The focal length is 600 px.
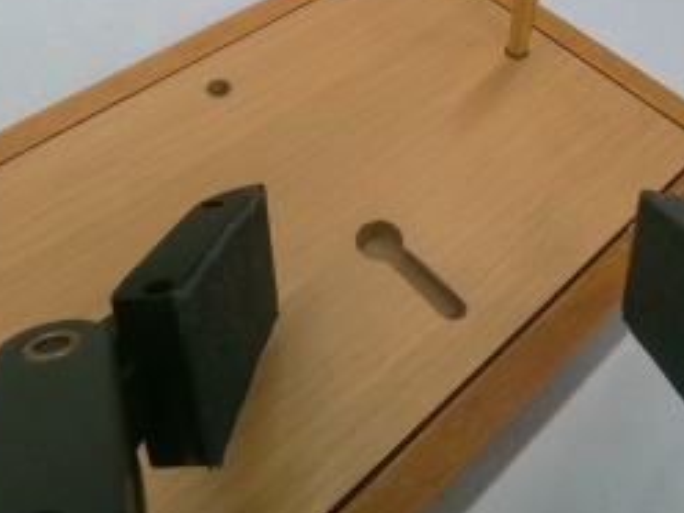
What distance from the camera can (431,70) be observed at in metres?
0.180

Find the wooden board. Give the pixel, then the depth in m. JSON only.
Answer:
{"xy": [282, 191], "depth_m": 0.157}

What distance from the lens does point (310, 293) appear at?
0.142m

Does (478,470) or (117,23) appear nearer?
(478,470)

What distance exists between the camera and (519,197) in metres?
0.154

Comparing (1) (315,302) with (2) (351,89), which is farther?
(2) (351,89)

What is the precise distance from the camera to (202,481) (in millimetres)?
121

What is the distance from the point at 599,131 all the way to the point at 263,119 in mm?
96

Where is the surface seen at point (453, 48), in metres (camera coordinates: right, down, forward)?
(0.035, -0.066, 0.185)

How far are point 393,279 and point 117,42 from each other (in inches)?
4.54

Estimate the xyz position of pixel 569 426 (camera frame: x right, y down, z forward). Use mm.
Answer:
(48, 36, 122)

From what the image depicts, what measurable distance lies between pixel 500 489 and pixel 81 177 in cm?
12.6

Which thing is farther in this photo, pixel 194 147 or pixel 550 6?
pixel 550 6

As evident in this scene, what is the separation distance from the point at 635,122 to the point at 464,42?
0.192 feet

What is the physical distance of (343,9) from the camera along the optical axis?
0.195 meters

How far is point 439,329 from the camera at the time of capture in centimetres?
13.6

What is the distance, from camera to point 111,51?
0.610 ft

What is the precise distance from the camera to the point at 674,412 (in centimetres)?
12.3
